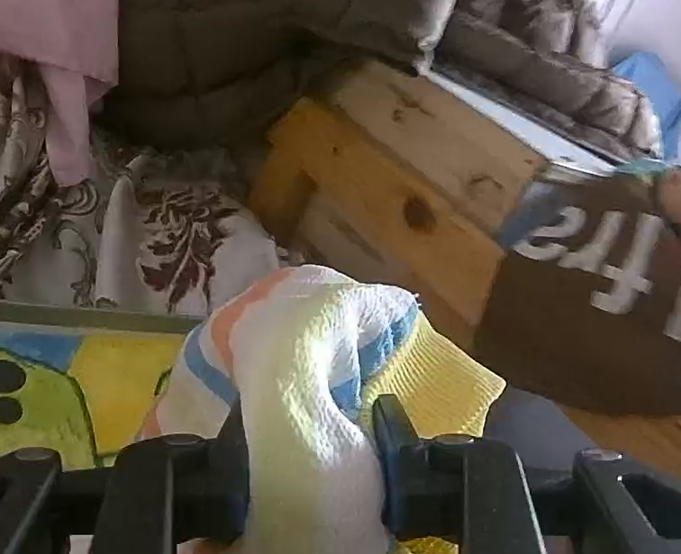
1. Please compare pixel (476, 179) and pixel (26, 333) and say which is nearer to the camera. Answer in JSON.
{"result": "pixel (26, 333)"}
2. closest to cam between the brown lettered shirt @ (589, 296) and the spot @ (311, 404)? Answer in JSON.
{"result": "spot @ (311, 404)"}
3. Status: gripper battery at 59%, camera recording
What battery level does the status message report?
59%
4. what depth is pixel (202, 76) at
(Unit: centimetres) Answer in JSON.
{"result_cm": 56.5}
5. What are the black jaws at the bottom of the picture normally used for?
Gripping and holding objects
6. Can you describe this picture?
A black gripper holds a striped white, yellow, blue and orange knitted cloth in front of floral fabric, dark quilted material, wooden furniture and a brown item with white lettering.
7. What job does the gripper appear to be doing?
Picking up a piece of clothing
